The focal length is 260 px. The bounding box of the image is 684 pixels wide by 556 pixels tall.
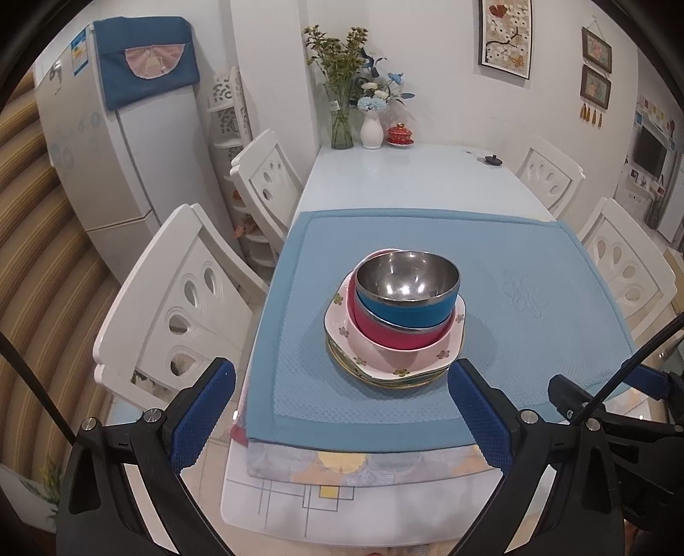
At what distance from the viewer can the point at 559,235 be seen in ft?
1.587

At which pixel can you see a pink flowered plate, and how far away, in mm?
[384,362], 270 mm

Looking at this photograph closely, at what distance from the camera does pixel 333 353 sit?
308 mm

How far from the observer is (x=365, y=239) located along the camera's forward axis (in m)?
0.496

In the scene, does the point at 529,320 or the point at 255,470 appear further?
the point at 529,320

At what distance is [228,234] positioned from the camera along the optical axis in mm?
1242

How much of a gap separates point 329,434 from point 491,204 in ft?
2.179

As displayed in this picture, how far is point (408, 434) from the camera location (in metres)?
0.256

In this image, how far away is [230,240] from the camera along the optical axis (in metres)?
1.267

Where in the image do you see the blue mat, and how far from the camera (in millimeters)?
(534, 342), 316 millimeters

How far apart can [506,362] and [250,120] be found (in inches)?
39.55

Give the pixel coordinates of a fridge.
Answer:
(107, 149)

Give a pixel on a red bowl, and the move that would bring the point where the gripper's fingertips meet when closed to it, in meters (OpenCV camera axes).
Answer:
(393, 336), offset (0.054, 0.016, 0.119)

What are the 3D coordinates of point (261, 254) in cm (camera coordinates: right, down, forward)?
(-40.4, -15.5, 131.0)

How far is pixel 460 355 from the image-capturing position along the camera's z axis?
12.60 inches

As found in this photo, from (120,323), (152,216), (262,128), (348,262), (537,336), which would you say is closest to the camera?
(120,323)

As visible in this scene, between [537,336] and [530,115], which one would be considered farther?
[530,115]

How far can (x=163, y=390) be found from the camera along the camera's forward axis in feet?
0.922

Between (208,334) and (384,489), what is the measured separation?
0.342 meters

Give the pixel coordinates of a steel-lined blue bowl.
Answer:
(406,294)

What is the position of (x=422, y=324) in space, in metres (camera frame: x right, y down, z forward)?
(0.080, 0.039, 0.240)

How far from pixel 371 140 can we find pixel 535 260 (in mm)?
723
